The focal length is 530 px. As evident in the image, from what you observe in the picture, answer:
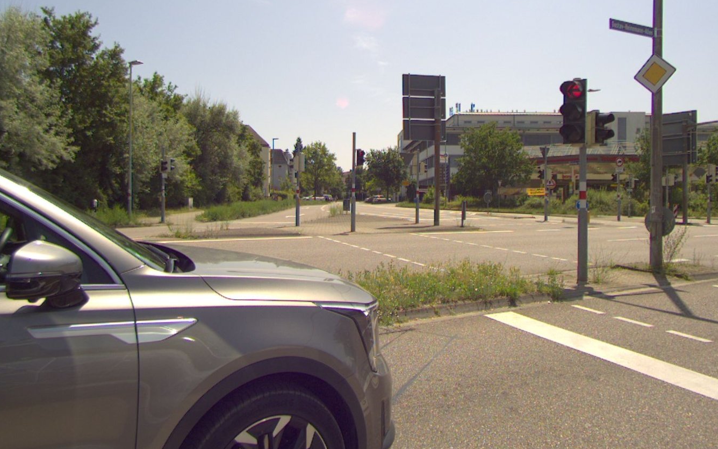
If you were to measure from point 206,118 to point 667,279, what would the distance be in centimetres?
3857

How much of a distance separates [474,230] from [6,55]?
1954 centimetres

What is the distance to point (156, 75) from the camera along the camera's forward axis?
3458cm

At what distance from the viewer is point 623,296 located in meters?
8.25

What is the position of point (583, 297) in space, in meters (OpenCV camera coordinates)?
(3.24, 1.01, 8.03)

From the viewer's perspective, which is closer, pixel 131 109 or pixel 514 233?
pixel 514 233

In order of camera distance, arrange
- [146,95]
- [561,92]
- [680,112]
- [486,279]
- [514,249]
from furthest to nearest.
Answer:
1. [680,112]
2. [146,95]
3. [514,249]
4. [561,92]
5. [486,279]

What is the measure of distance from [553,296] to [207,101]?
129 ft

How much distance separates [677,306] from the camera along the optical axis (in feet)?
25.0

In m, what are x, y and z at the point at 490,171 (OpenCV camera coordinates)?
(13.55, -5.36, 55.84)

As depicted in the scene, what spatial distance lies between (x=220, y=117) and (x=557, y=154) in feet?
124

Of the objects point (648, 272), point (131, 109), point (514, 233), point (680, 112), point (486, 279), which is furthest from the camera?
point (680, 112)

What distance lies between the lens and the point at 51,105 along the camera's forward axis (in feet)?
68.8

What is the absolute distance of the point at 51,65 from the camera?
2466cm

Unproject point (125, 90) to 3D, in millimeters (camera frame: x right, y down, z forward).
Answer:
(-11828, -6495, 25618)

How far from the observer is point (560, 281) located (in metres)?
8.18

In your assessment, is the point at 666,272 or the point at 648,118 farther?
the point at 648,118

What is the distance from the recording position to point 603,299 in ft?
25.9

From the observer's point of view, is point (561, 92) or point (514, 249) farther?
point (514, 249)

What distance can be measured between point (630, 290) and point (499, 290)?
8.13 ft

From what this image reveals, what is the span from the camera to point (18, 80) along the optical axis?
21201 millimetres

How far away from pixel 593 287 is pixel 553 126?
286 centimetres

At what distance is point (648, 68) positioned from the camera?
11194 mm
